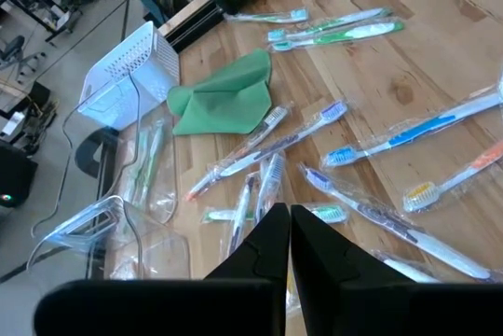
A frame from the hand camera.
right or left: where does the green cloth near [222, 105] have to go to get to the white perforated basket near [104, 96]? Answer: Left
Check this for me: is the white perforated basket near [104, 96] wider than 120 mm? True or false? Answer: True
